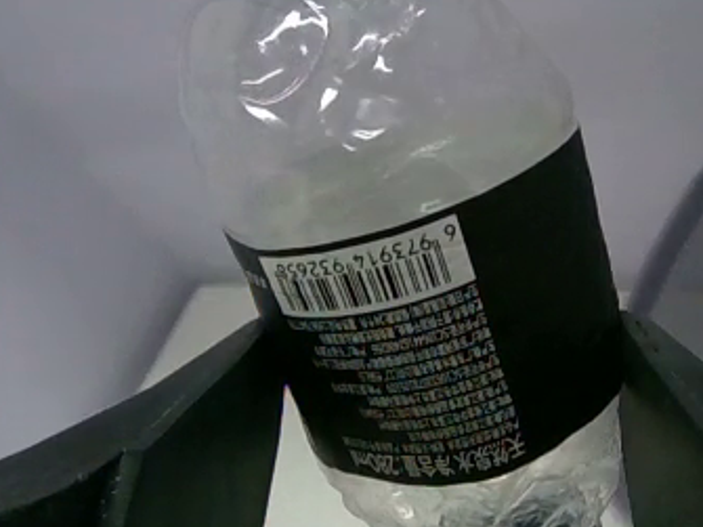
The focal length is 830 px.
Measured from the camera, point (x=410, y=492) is 12.9 cm away.
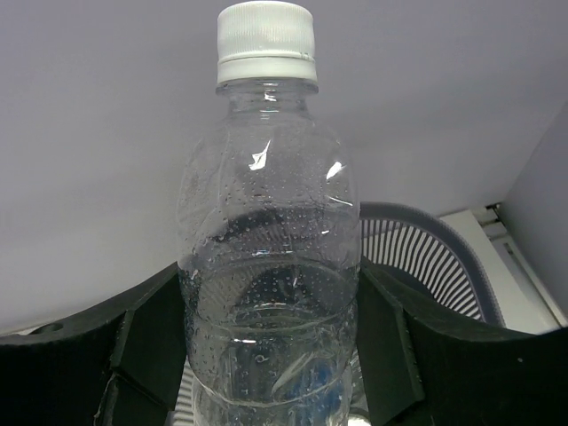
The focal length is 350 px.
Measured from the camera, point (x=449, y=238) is 28.9 cm away.
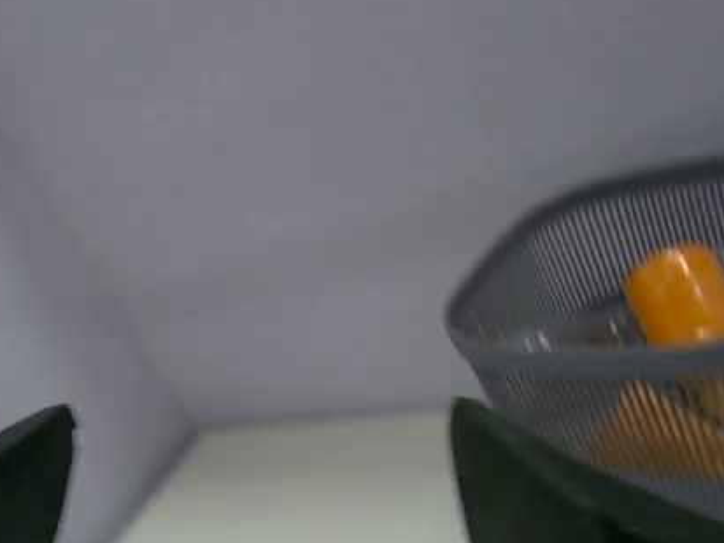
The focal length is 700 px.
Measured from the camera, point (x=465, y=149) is 74.0 cm away.
